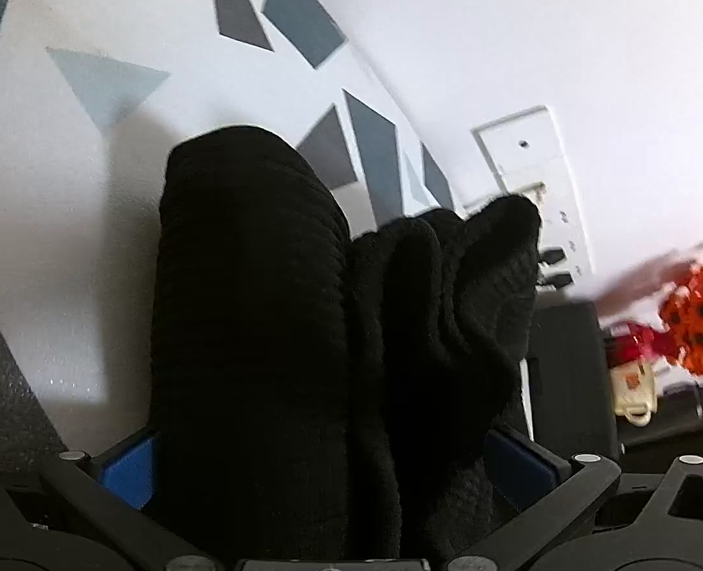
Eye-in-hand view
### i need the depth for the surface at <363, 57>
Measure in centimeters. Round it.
approximately 43 cm

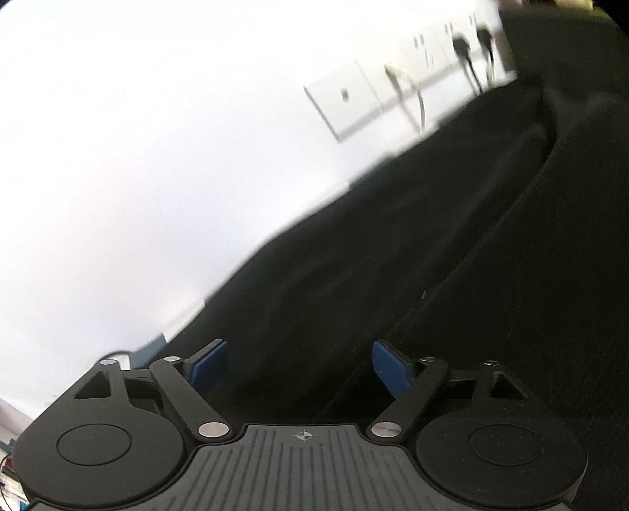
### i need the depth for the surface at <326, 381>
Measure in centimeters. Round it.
approximately 23 cm

